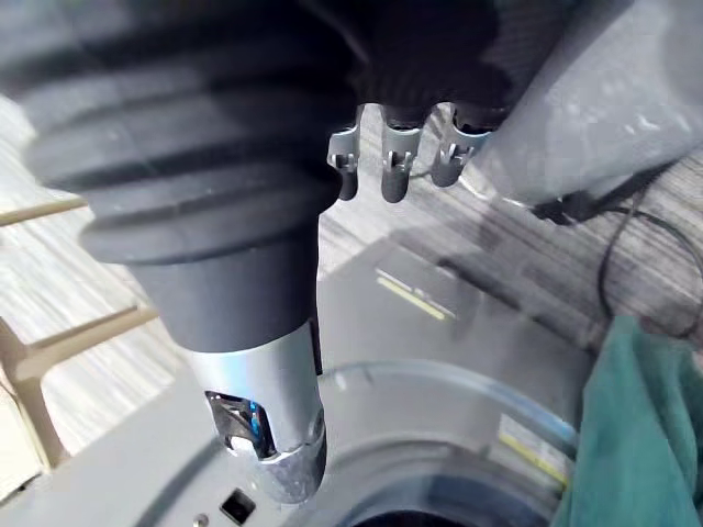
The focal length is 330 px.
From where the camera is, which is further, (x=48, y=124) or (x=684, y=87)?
(x=684, y=87)

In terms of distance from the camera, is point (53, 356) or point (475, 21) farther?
point (53, 356)

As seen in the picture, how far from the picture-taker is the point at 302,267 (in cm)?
6.7

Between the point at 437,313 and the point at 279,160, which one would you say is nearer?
the point at 279,160

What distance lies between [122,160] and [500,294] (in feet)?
1.88

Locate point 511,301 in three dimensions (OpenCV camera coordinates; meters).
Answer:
(0.273, 0.040, 0.535)

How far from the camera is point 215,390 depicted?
70 millimetres

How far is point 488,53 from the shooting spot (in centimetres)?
8.3

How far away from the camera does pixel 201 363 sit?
2.69 inches

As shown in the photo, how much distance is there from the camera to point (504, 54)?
84mm

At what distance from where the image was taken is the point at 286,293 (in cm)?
6.5

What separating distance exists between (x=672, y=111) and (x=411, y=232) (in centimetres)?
45.4

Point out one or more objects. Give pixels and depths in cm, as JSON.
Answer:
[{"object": "dark ribbed cover", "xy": [177, 132], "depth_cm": 4.6}]

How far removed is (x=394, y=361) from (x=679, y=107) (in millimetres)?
249

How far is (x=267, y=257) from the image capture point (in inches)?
2.38

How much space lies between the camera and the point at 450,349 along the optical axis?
348 mm

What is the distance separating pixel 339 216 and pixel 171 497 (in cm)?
50.0

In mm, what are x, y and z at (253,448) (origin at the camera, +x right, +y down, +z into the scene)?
(-20, 39, 76)
